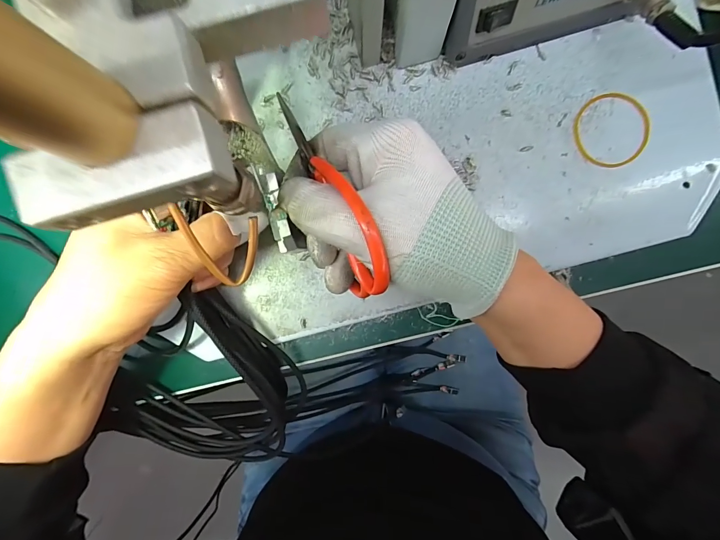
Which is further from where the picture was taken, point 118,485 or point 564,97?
point 118,485

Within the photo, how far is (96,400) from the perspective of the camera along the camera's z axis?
204 millimetres

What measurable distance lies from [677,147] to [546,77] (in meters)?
0.095

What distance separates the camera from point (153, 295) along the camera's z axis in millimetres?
172

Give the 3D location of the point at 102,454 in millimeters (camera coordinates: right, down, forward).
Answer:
(-763, 544, 1075)

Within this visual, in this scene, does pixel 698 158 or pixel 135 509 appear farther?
pixel 135 509

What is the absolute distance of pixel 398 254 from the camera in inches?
6.42

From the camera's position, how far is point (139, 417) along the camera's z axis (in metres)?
0.269

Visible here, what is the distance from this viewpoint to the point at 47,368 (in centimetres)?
16.7

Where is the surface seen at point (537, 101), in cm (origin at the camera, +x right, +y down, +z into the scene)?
(11.5, -10.9, 23.5)

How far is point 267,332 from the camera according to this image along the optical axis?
24.6 centimetres

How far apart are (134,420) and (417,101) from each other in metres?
0.303

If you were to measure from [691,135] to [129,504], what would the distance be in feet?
4.831

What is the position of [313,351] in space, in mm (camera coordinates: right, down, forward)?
(-33, 58, 260)

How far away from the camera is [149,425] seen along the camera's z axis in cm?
27.1

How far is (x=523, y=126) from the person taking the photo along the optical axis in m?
0.235

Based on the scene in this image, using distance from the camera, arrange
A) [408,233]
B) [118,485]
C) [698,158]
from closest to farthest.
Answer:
[408,233] < [698,158] < [118,485]

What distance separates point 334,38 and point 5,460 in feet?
0.970

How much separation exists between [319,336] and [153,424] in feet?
0.470

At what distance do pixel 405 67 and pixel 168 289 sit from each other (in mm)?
196

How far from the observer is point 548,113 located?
0.235 metres

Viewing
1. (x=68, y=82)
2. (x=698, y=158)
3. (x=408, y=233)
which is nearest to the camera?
(x=68, y=82)
